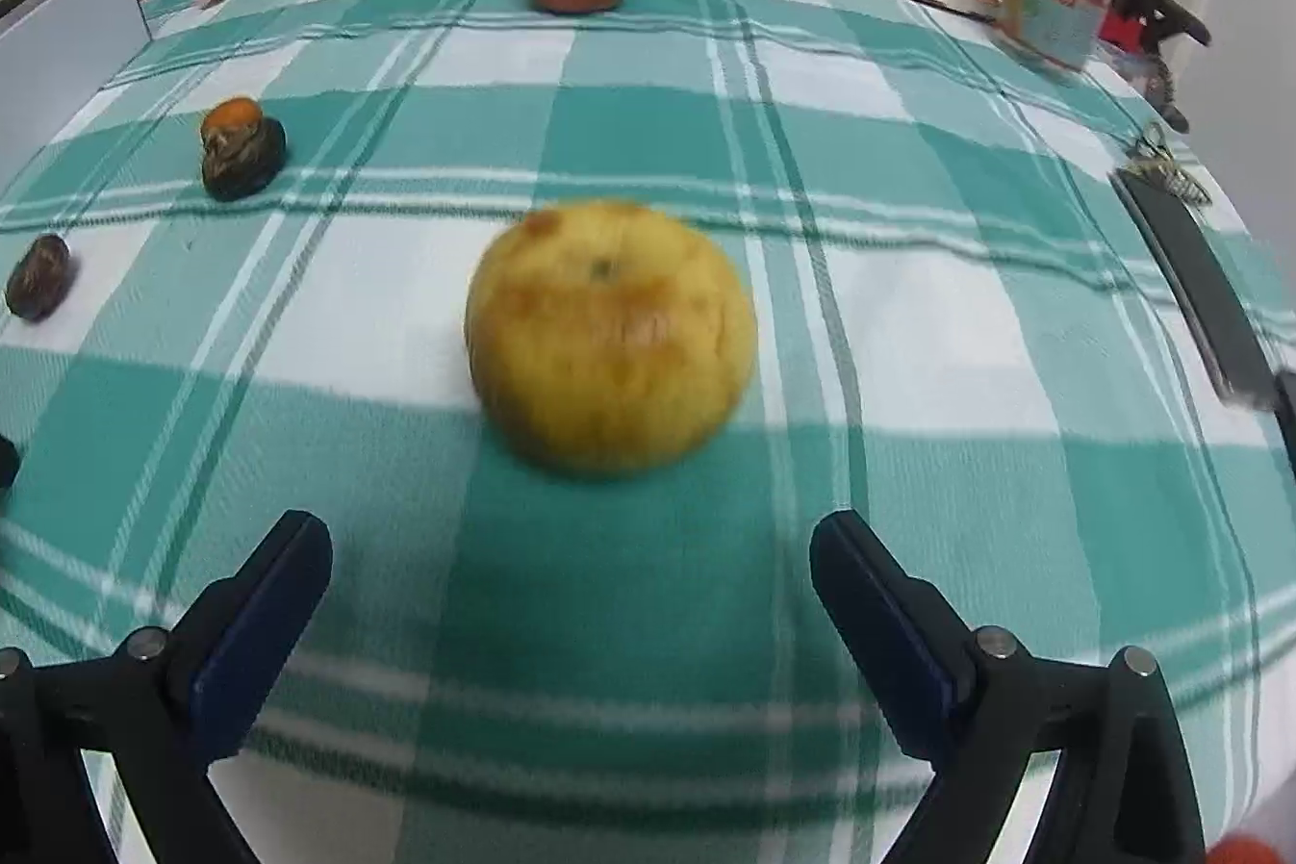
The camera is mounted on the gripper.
Suppose the yellow-green fruit at pixel [608, 326] stays put and the small orange at pixel [240, 110] gets nudged away from it. Seen from the camera, does the small orange at pixel [240, 110] slide right or left? Answer in JSON. -> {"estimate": "left"}
For an observer way out past the yellow-green fruit at pixel [608, 326] and the small orange at pixel [240, 110], facing the camera, which would be the background object, the yellow-green fruit at pixel [608, 326] or the small orange at pixel [240, 110]? Answer in JSON. -> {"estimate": "the yellow-green fruit"}
To nest the yellow-green fruit at pixel [608, 326] onto the small orange at pixel [240, 110], which horizontal direction must the yellow-green fruit at pixel [608, 326] move as the camera sees it: right or left? Answer in JSON. -> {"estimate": "left"}
To make the yellow-green fruit at pixel [608, 326] as far from the camera as the small orange at pixel [240, 110], which way would the yellow-green fruit at pixel [608, 326] need to move, toward the camera or away from the camera? Answer in JSON. -> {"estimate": "away from the camera"}
